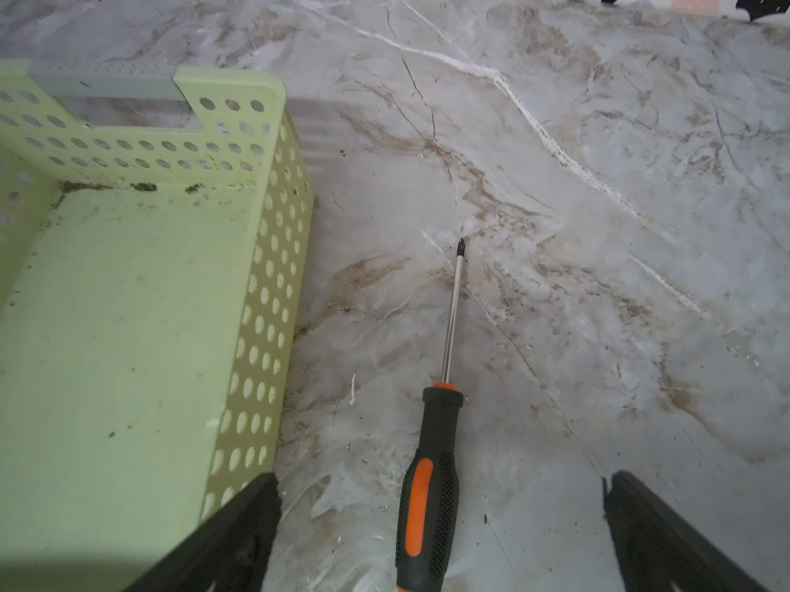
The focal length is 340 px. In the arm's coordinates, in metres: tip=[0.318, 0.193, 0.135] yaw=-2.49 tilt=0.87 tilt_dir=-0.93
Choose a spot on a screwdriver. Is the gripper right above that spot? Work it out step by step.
Screwdriver: at (430, 487)
Going straight down, the gripper lands at: (444, 475)
Offset right in the picture: about -0.008 m
Offset up in the picture: about -0.005 m
Picture right, in the arm's axes = (cos(yaw), sin(yaw)) = (cos(-2.49), sin(-2.49)) = (-0.795, -0.606)
Picture up, in the arm's axes = (-sin(yaw), cos(yaw)) = (0.606, -0.795)
Move = offset right * picture right + offset up * picture up = -0.008 * (-0.795, -0.606) + (-0.005) * (0.606, -0.795) = (0.003, 0.009) m
Target = tip + move = (0.318, 0.193) + (0.003, 0.009) = (0.321, 0.202) m
Distance to move = sqrt(0.003^2 + 0.009^2) = 0.009 m
Lined up (within 0.02 m)? 0.009 < 0.02, so yes
